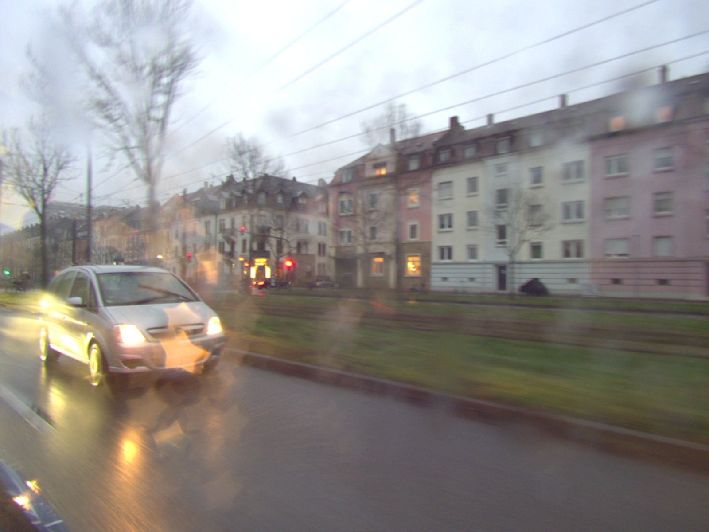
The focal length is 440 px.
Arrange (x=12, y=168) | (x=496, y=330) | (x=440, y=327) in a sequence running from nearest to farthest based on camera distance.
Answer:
(x=496, y=330), (x=440, y=327), (x=12, y=168)

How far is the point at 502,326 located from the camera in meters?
11.1

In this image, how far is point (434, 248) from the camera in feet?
144

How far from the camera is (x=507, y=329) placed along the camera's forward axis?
10.3m

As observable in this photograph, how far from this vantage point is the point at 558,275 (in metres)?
35.5

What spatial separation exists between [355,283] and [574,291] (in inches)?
970

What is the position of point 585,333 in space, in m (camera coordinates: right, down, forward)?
(5.04, 1.43, 9.51)

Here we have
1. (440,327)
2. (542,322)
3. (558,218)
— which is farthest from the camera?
(558,218)

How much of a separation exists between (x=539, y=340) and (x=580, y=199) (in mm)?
30512

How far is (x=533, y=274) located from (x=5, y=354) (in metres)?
35.8

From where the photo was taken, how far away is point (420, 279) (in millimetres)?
44913

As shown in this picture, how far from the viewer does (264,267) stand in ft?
200

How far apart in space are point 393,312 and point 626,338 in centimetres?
822

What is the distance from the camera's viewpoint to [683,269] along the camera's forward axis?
29759mm

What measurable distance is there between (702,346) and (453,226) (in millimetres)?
35194

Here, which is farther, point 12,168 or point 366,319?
point 12,168

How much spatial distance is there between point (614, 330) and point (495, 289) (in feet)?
98.6

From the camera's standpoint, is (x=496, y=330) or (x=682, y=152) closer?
(x=496, y=330)

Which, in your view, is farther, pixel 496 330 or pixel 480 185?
pixel 480 185

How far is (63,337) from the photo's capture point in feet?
22.5

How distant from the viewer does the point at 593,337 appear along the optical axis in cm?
885

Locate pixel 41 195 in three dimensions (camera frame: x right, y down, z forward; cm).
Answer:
(-1440, -315, 2081)

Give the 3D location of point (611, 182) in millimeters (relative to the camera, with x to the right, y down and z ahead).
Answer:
(19530, -6140, 33001)
